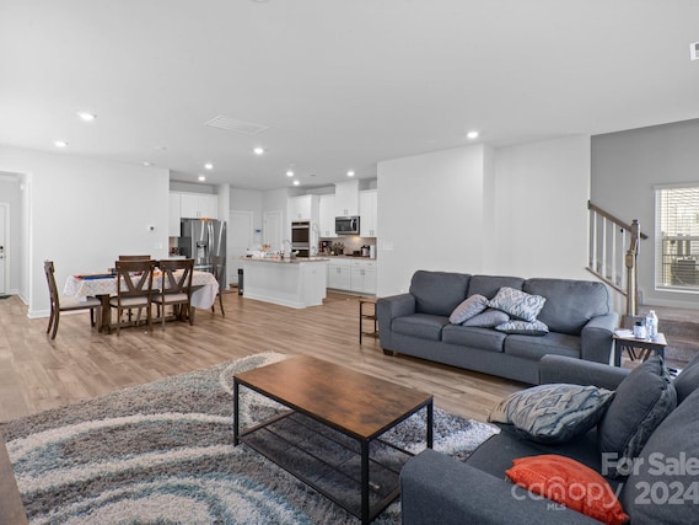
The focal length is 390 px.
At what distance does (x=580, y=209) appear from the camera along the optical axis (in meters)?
5.38

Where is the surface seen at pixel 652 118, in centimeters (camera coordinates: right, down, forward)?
(355, -169, 469)

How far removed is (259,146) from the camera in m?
5.85

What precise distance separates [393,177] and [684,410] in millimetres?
5930

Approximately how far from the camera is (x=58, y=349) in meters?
4.25

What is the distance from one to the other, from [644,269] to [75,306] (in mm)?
8411

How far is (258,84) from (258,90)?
0.15 m

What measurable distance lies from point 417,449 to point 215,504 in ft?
3.76

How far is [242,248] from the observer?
10342mm

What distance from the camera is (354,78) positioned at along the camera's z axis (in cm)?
346

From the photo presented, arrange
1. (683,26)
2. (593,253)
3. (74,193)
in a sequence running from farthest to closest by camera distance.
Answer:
(74,193)
(593,253)
(683,26)

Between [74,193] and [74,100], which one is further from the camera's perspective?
[74,193]

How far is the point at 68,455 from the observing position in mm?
2161

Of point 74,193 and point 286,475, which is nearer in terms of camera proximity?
point 286,475

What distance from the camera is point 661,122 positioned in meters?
4.83

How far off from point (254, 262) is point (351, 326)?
3370mm

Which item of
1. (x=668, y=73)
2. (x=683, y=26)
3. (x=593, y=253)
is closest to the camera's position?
(x=683, y=26)

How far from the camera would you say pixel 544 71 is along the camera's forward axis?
3.38m

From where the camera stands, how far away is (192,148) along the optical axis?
5.86 meters

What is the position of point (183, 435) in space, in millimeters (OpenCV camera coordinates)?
(-1049, 1092, 2409)

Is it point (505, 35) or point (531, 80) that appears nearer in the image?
point (505, 35)

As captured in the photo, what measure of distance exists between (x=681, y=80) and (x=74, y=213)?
8.19m

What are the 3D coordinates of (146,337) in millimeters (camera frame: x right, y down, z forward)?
(-2604, 959, 4877)
